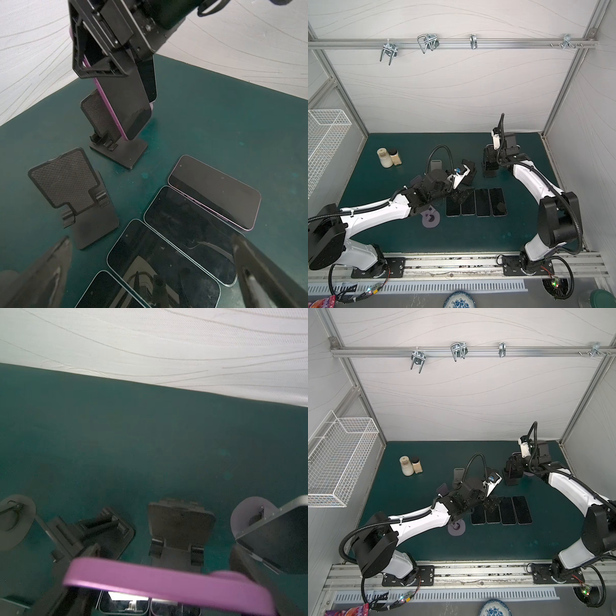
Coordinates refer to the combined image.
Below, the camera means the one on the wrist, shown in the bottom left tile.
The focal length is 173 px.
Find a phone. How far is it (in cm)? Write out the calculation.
Position in the image: (165, 583)
Endpoints: (68, 567), (271, 598)
Apparent span = sqrt((271 - 68)**2 + (598 - 567)**2) = 205 px
Actual span ~ 6.4 cm
Depth = focal length * actual span / apparent span = 173 * 6.4 / 205 = 5.4 cm
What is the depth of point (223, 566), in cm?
24.7
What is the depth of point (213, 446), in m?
0.33
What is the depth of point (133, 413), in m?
0.38
